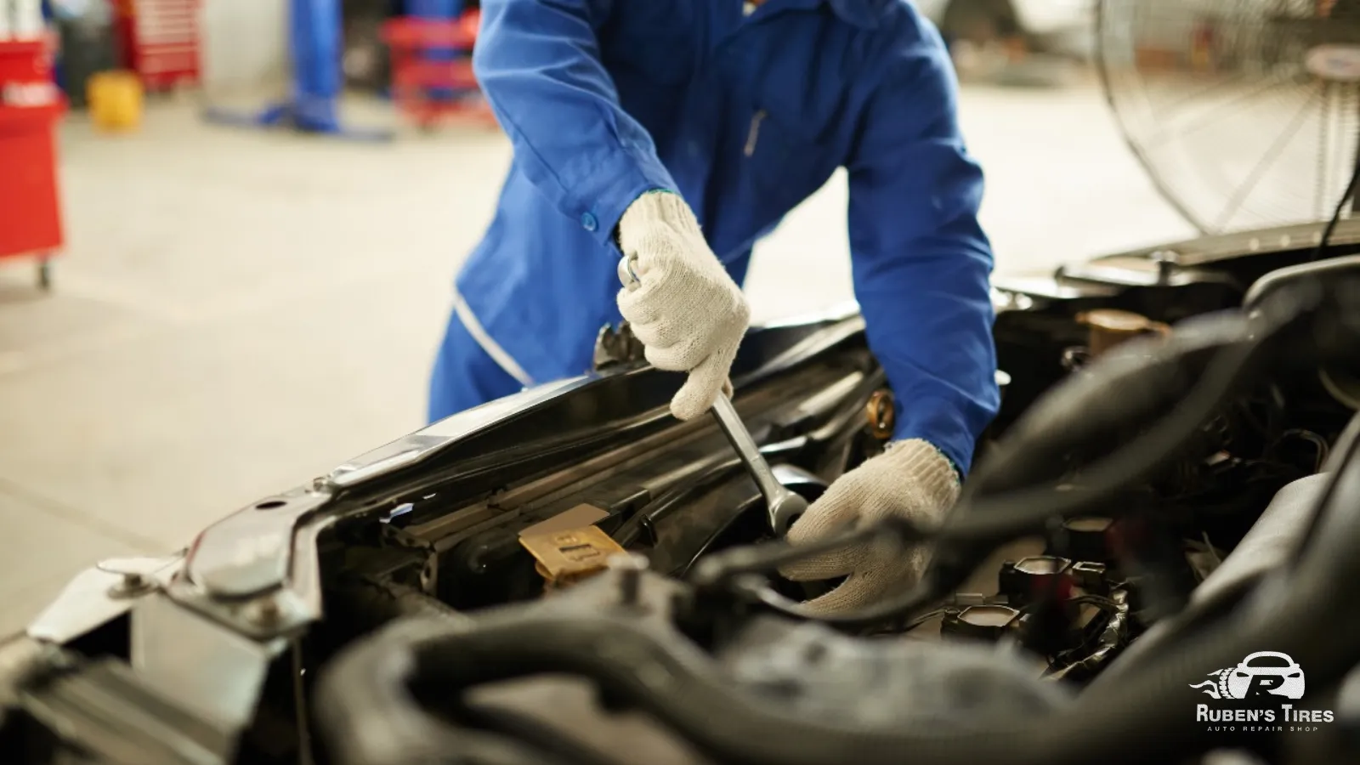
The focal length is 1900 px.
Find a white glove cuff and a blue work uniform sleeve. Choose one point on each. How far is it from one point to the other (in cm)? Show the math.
White glove cuff: pixel (654, 215), depth: about 176.7 cm
Blue work uniform sleeve: pixel (925, 257), depth: about 196.2 cm
Offset across the image: about 27.8 cm
Depth offset = 196.2 - 176.7 = 19.5 cm
Distance = sqrt(offset across the image^2 + depth offset^2) = sqrt(27.8^2 + 19.5^2) = 34.0 cm
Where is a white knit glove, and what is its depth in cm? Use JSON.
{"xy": [679, 298], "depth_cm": 171.4}
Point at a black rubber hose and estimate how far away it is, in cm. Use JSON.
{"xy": [1011, 507], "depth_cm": 127.2}
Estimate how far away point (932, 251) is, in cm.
196.0
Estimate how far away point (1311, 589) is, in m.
1.22
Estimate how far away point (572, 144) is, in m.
1.84
